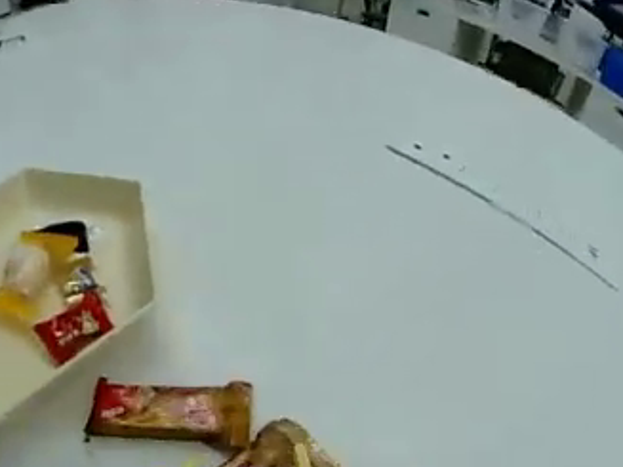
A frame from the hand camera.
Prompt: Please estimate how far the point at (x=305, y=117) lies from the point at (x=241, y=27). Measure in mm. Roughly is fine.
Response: about 473 mm

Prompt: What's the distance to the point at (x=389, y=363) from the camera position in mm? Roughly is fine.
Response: about 231 mm

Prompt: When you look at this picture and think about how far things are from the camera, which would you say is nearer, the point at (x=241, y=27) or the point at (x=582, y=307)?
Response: the point at (x=582, y=307)

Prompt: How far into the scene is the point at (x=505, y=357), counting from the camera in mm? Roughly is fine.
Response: about 248 mm

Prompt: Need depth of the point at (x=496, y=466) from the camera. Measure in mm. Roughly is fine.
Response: about 188 mm

